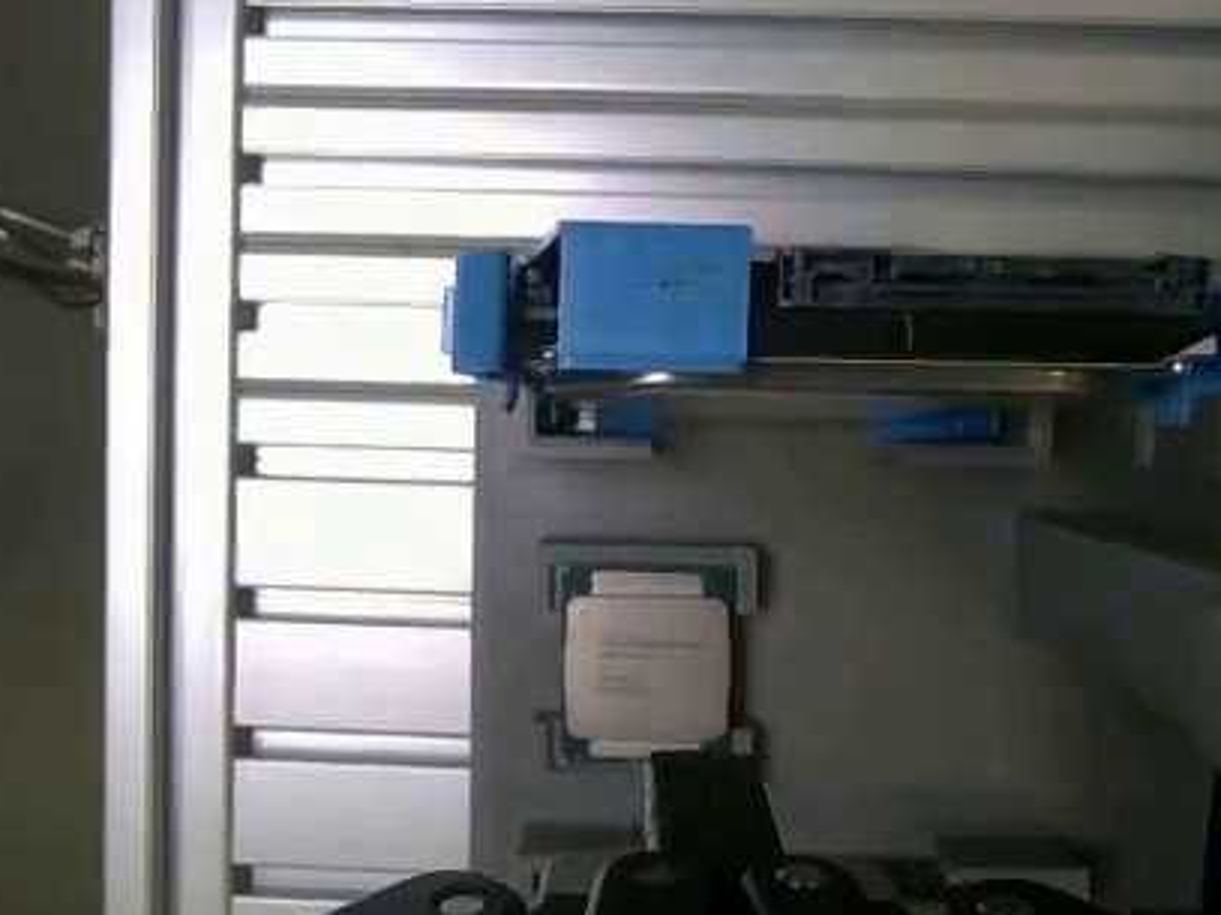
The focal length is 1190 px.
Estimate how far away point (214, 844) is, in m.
0.329
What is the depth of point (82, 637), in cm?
115.4
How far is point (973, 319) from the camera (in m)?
0.163
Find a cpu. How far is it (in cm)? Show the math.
Pixel: (652, 661)
Endpoints: (562, 664), (733, 664)
Size in the image = 733 - 562 = 171 px
True size ≈ 4.4 cm
Depth = focal length · true size / size in the image = 1190 · 4.4 / 171 = 30.6 cm
